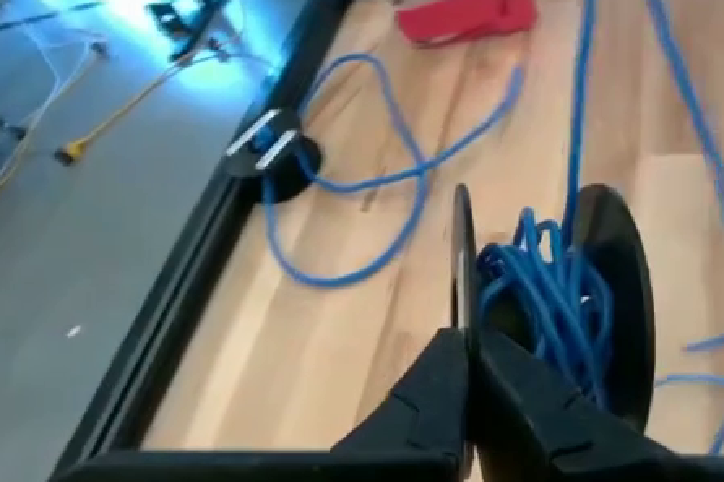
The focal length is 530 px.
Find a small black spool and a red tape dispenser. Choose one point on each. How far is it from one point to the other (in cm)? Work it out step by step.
Small black spool: at (257, 159), depth ≈ 38.7 cm
Red tape dispenser: at (456, 5), depth ≈ 39.7 cm
Gap in the image plane ≈ 19.1 cm
Depth gap = 39.7 − 38.7 = 1.0 cm
Distance = √(gap in the image plane² + depth gap²) = √(19.1² + 1.0²) = 19.1 cm
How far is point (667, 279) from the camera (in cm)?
26.6
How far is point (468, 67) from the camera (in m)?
0.411
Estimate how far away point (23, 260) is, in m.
2.161
